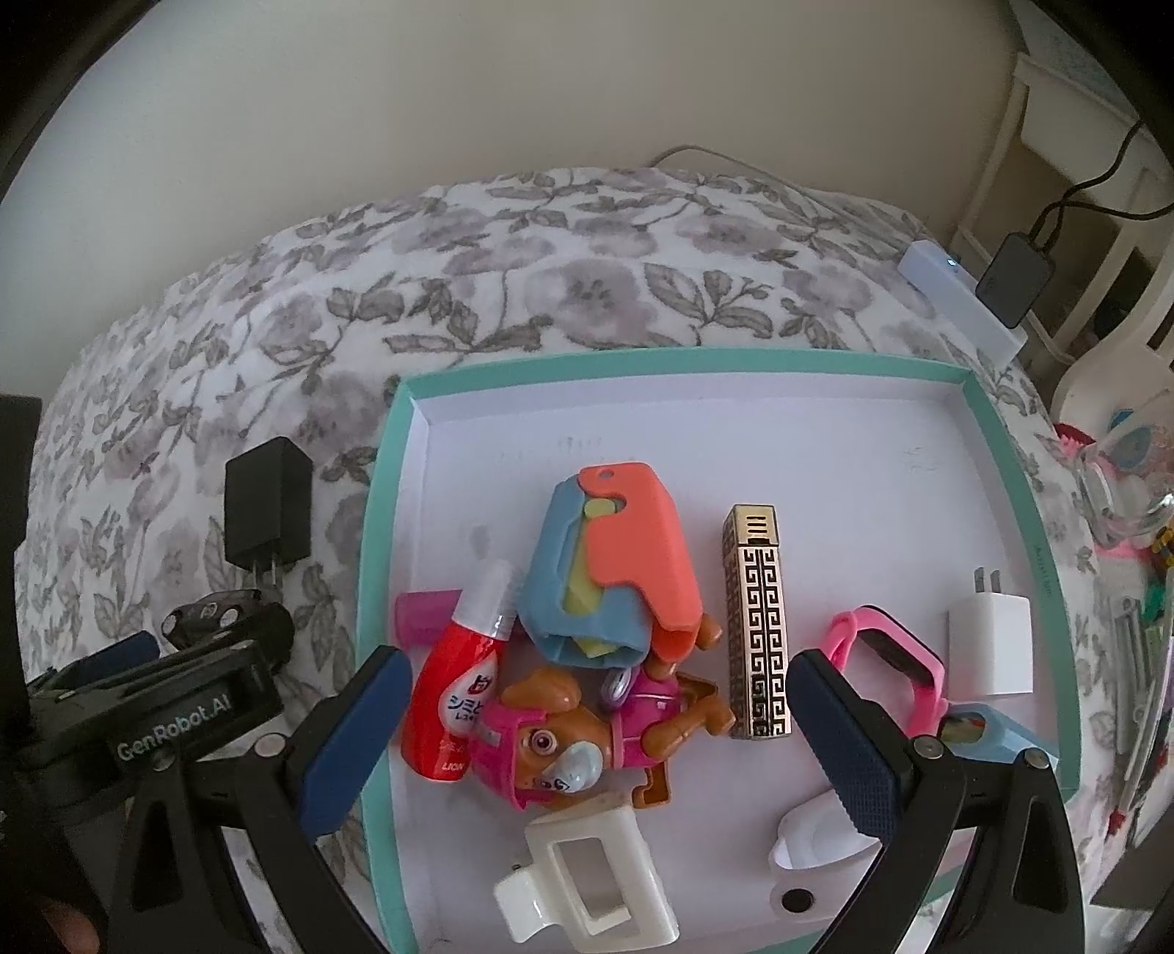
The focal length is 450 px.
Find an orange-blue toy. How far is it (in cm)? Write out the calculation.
Location: (609, 565)
Edge pixels: (527, 575), (689, 558)
Size in the image = sqrt((689 - 527)**2 + (575 - 558)**2) = 163 px
True size ~ 4.9 cm
Distance from the camera = focal length * true size / size in the image = 450 * 4.9 / 163 = 13.5 cm
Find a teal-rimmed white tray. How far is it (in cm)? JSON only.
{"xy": [381, 514], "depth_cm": 15.5}
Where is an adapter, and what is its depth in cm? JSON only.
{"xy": [268, 506], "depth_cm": 15.8}
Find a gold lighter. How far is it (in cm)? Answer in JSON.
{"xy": [756, 624], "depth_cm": 13.6}
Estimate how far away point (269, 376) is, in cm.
22.2
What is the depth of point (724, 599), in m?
0.16
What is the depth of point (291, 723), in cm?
14.5
